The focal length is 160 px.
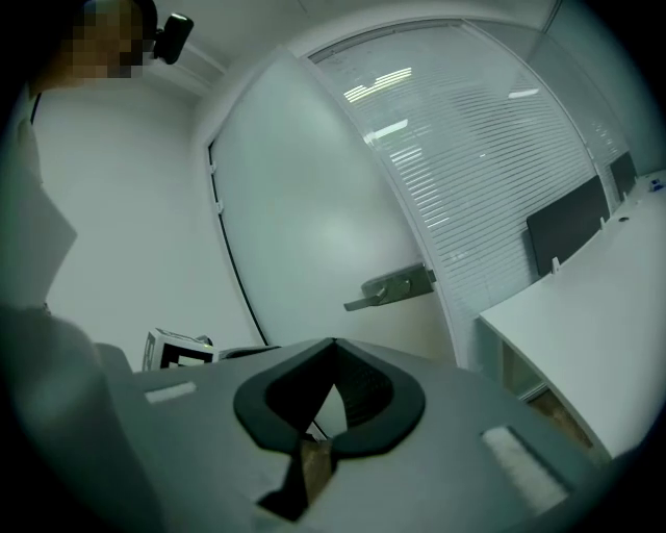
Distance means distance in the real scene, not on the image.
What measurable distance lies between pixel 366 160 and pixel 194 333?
3.770 ft

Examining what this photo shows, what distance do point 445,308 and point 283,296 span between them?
65.6 cm

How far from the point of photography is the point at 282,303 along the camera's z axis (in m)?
0.698

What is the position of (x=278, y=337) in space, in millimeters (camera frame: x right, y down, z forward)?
(-284, 377, 730)

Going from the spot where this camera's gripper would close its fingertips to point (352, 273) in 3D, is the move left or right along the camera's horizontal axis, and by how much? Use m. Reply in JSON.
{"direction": "right", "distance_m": 0.074}

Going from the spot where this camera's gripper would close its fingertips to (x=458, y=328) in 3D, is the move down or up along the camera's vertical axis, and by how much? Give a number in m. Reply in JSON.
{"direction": "down", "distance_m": 0.179}

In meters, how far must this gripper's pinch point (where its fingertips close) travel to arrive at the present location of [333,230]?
0.517

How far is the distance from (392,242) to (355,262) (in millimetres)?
154

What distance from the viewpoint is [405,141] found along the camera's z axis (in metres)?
0.455

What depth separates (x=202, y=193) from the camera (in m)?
0.797

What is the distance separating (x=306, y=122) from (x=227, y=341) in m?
1.192

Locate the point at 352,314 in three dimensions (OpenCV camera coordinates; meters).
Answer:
(0.070, 0.202, 0.598)

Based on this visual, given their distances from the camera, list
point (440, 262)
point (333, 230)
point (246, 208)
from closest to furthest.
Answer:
point (440, 262) < point (333, 230) < point (246, 208)

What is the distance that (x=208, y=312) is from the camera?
27.38 inches

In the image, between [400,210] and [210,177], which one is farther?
[210,177]

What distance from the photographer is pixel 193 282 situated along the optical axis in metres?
0.680

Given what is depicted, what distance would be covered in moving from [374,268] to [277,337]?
1.942 feet

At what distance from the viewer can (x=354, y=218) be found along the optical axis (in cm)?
56.2

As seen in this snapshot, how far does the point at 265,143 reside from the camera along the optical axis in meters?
0.657

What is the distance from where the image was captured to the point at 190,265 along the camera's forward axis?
0.691 meters

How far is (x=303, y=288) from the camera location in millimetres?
656

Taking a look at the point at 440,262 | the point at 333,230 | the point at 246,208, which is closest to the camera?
the point at 440,262

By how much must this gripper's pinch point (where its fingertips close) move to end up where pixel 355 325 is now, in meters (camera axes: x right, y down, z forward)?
(0.091, 0.193, 0.491)

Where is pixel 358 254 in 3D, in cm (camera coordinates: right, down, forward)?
(8.9, -3.3, 57.1)

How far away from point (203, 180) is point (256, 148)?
0.485m

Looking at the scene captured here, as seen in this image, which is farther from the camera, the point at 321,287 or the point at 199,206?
the point at 199,206
